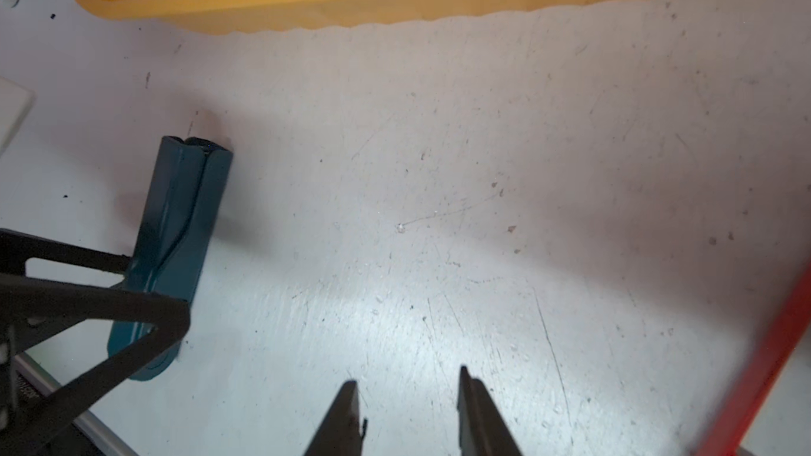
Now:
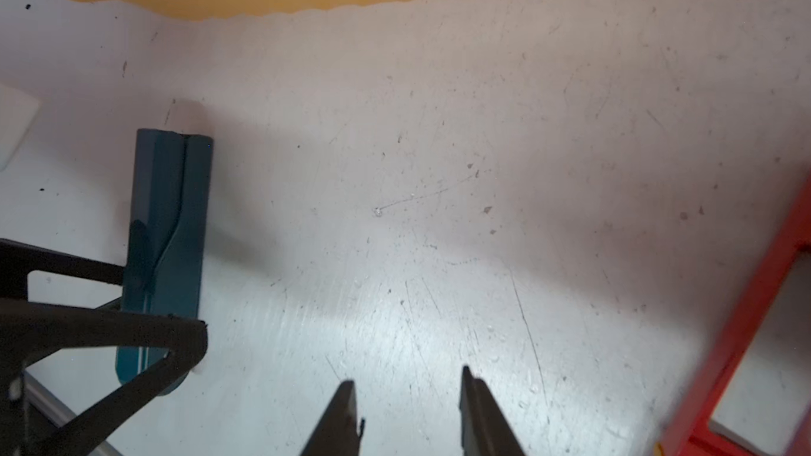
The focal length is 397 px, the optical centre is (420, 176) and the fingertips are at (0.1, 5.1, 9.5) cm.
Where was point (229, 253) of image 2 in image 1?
[249, 261]
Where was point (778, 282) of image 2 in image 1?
[810, 313]
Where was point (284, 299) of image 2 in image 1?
[306, 311]
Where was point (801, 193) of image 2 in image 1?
out of view
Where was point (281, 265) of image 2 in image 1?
[303, 277]
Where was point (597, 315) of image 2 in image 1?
[622, 338]
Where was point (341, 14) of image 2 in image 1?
[364, 31]
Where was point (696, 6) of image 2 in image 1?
[727, 30]
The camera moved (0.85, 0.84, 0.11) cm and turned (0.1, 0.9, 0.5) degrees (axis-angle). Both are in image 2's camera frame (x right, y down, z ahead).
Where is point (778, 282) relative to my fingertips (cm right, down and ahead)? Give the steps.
Same point in image 1: (810, 313)
Lens distortion: small
With the camera's turn undone = (810, 313) rotated by (-0.1, -0.9, -0.5) degrees = (799, 308)
Disparity in y = 308 - 282 = 26 px
Pixels from centre = 308 - 176 = 132 px
Depth = (focal length * move down - pixels from centre * move ahead) / disparity = (397 * 0.84 - 132 * 0.11) / 26 = (333.48 - 14.52) / 26 = 318.96 / 26 = 12.3 cm
Right of the camera: about 11.2 cm
Down from the camera: about 3.1 cm
From the fingertips = (right, down, depth) - fingertips = (11.2, 3.1, 12.3) - (0.1, 5.1, 9.5) = (11.1, -2.0, 2.8) cm
Between the fingers? no
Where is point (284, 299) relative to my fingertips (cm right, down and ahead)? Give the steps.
Same point in image 1: (306, 311)
Lens distortion: small
With the camera's turn undone = (306, 311) rotated by (-0.1, -0.9, -0.5) degrees = (300, 313)
Disparity in x = 300 - 284 = 16 px
Pixels from centre = 300 - 420 = -120 px
Depth = (focal length * move right - pixels from centre * move ahead) / disparity = (397 * 0.85 - (-120) * 0.11) / 16 = (337.45 - (-13.2)) / 16 = 350.65 / 16 = 21.9 cm
Right of the camera: about -7.5 cm
Down from the camera: about 6.3 cm
From the fingertips = (right, down, depth) - fingertips = (-7.5, 6.3, 21.9) - (0.1, 5.1, 9.5) = (-7.6, 1.2, 12.4) cm
Between the fingers? no
